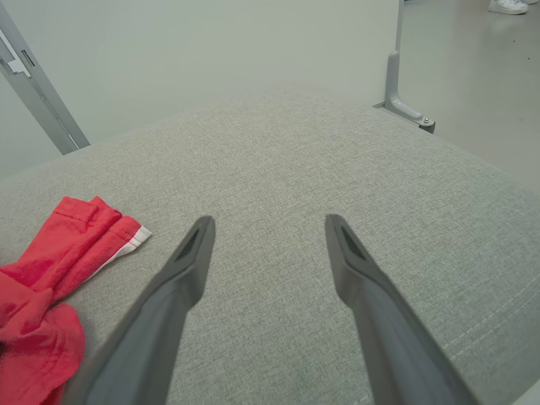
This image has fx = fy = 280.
the surface at (x=416, y=102)/the surface at (x=231, y=383) farther from lens: The surface at (x=416, y=102)
the surface at (x=120, y=192) or the surface at (x=125, y=48) farther away: The surface at (x=125, y=48)
the surface at (x=522, y=70)–the surface at (x=231, y=383) distance: 1736 mm
estimated depth of the surface at (x=522, y=70): 1233 mm
closer to camera (the surface at (x=415, y=325) vs the surface at (x=496, y=82)): The surface at (x=415, y=325)
estimated 3D distance, the surface at (x=415, y=325) to the surface at (x=496, y=82): 1576 mm
distance between the surface at (x=120, y=192) and the surface at (x=416, y=102): 1250 mm
